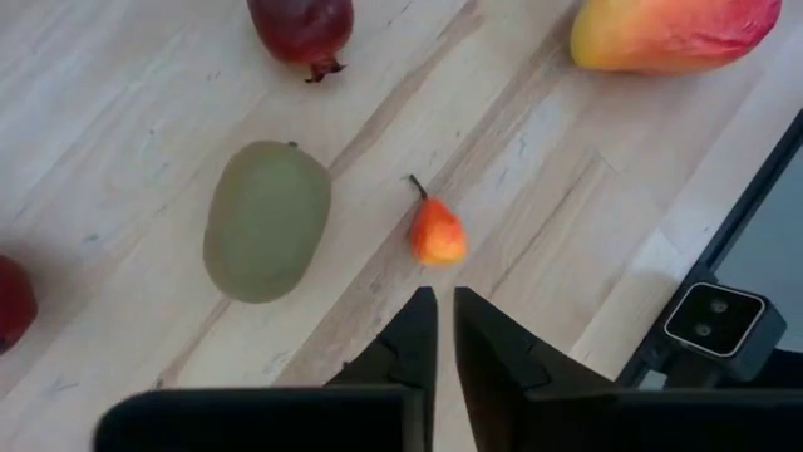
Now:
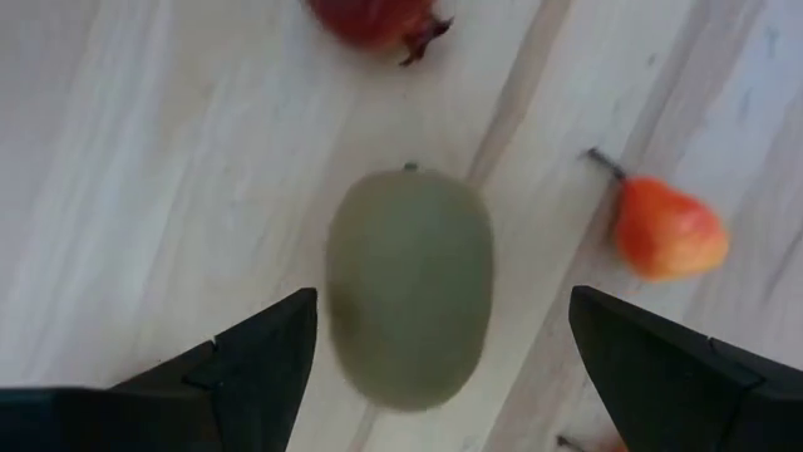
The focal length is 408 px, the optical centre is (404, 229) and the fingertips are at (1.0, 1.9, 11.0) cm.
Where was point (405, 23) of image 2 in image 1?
[316, 56]
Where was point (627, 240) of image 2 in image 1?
[416, 234]
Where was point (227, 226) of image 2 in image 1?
[140, 147]
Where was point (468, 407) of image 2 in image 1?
[288, 327]
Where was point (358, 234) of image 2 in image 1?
[241, 175]
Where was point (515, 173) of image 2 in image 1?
[361, 175]
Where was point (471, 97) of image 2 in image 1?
[346, 118]
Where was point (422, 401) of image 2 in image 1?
[253, 295]
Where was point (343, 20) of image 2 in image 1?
[275, 38]
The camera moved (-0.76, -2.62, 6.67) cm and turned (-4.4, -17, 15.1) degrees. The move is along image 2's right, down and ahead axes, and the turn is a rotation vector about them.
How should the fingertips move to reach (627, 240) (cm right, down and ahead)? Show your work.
Match in image 1: (416, 234)
Lens distortion: small
With the camera's turn undone = (416, 234) rotated by (4.4, 17, -15.1) degrees = (537, 182)
Parallax in x = 537 - 627 = -90 px
Pixels from centre = 537 - 404 = 133 px
Depth = (focal length · move right - pixels from centre · move ahead) / parallax = (408 · (-0.76) - 133 · 6.67) / (-90) = (-310.08 - 887.11) / (-90) = -1197.19 / (-90) = 13.3 cm
Right of the camera = (x - centre x) · depth / focal length = (627 - 404) · 13.3 / 408 = 7.3 cm
Down from the camera = (y - centre y) · depth / focal length = (240 - 229) · 13.3 / 408 = 0.4 cm
Offset = (right, down, depth) - fingertips = (7.3, 0.4, 13.3) - (1.0, 1.9, 11.0) = (6.3, -1.5, 2.3) cm
Between the fingers? no
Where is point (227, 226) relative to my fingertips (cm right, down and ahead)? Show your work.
Match in image 1: (140, 147)
Lens distortion: small
With the camera's turn undone = (140, 147) rotated by (4.4, 17, -15.1) degrees = (271, 176)
Parallax in y = 176 - 226 = -50 px
Pixels from centre = 176 - 229 = -53 px
Depth = (focal length · move down - pixels from centre · move ahead) / parallax = (408 · (-2.62) - (-53) · 6.67) / (-50) = (-1068.96 - (-353.51)) / (-50) = -715.45 / (-50) = 14.3 cm
Right of the camera = (x - centre x) · depth / focal length = (227 - 404) · 14.3 / 408 = -6.2 cm
Down from the camera = (y - centre y) · depth / focal length = (226 - 229) · 14.3 / 408 = -0.1 cm
Offset = (right, down, depth) - fingertips = (-6.2, -0.1, 14.3) - (1.0, 1.9, 11.0) = (-7.2, -2.0, 3.3) cm
Between the fingers? no
